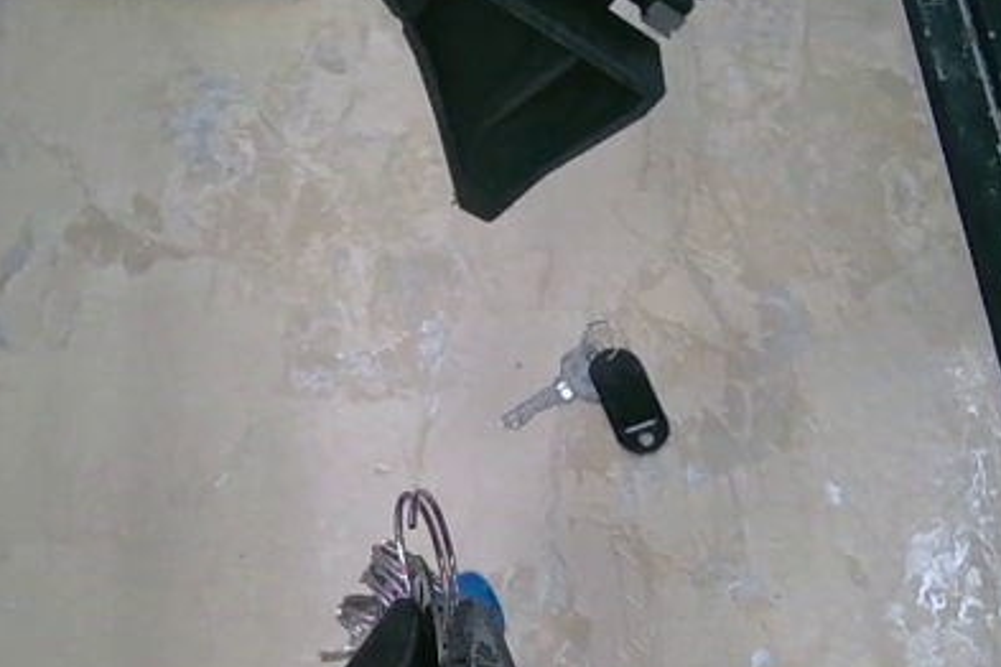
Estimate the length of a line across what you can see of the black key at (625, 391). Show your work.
True size: about 4.7 cm
Edges: (608, 352), (652, 452)
Size in pixels = sqrt((652 - 608)^2 + (452 - 352)^2) = 109 px
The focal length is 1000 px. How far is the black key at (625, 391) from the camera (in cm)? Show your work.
Distance from the camera = focal length * true size / size in pixels = 1000 * 4.7 / 109 = 43.1 cm
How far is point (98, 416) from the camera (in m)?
0.46
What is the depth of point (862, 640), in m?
0.36
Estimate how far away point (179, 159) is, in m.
0.50
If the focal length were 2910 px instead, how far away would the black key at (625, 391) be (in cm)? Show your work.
Distance from the camera = focal length * true size / size in pixels = 2910 * 4.7 / 109 = 125.5 cm
